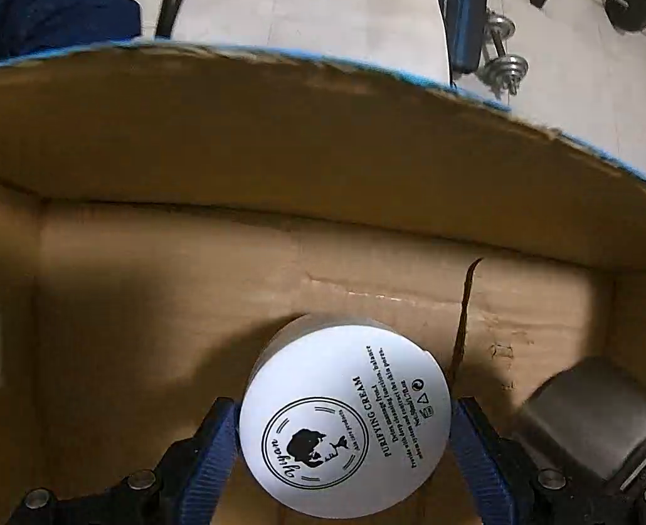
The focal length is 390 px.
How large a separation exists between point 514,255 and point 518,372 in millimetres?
62

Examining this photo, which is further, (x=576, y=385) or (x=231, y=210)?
(x=231, y=210)

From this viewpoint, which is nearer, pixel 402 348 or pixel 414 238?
pixel 402 348

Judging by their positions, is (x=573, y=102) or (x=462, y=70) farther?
(x=573, y=102)

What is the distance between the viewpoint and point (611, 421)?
8.0 centimetres

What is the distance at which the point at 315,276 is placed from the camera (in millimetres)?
159

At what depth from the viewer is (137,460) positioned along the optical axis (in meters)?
0.141

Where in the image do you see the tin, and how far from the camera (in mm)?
(596, 429), 82 mm

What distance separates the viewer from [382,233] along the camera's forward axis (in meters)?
0.165

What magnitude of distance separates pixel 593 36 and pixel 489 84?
0.838 metres

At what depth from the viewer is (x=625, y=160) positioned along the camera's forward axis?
1.150m

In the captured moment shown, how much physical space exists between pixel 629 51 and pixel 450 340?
6.815ft

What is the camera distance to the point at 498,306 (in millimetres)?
175

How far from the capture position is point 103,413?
0.139 metres

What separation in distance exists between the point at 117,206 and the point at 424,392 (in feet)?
0.451

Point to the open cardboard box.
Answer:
(278, 157)

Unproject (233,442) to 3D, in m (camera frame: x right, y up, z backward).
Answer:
(-0.026, -0.049, -0.097)

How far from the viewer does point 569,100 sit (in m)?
1.085

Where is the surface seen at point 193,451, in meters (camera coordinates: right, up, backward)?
(-0.030, -0.042, -0.076)

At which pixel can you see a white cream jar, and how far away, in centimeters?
[344, 420], 10.3 centimeters
